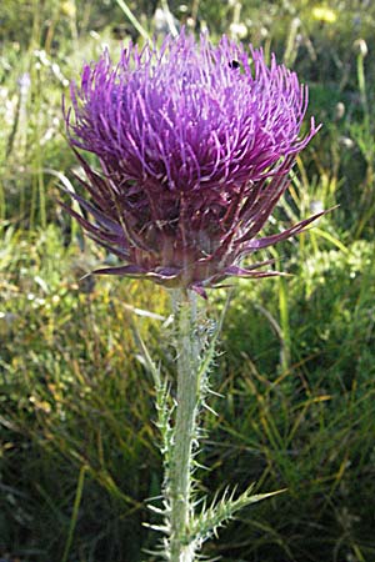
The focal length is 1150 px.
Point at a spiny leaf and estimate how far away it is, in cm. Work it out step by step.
Location: (223, 512)
Edge pixels: (189, 533), (284, 490)
Apparent size = √((284 - 189)² + (533 - 490)²) = 104 px
Real size ≈ 2.4 cm
Distance = focal length × real size / apparent size = 1150 × 2.4 / 104 = 26.5 cm
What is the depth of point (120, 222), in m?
0.251
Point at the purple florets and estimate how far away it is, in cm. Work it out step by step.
Location: (186, 156)
Edge pixels: (164, 284), (206, 39)
Apparent size = √((206 - 164)² + (284 - 39)²) = 249 px
Real size ≈ 5.4 cm
Distance = focal length × real size / apparent size = 1150 × 5.4 / 249 = 24.9 cm
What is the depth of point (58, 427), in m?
0.352
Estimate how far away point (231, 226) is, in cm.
24.6
